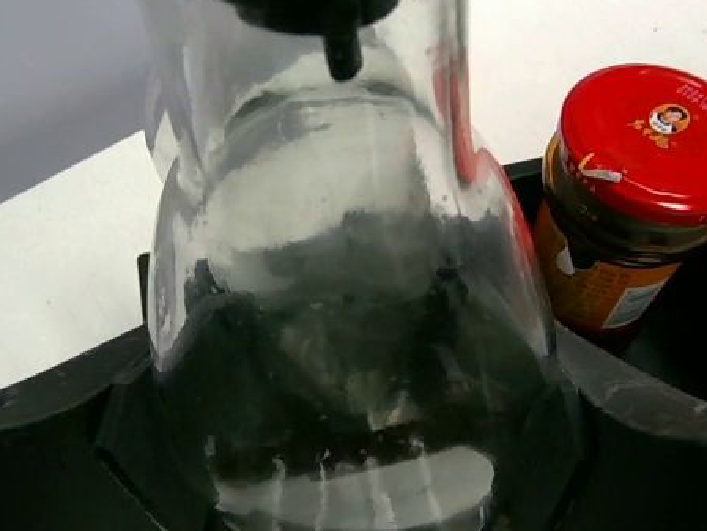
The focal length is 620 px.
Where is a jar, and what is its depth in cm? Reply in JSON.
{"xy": [655, 153], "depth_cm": 19.3}
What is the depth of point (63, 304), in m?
0.316
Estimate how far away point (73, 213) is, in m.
0.349
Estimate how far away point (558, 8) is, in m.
0.453
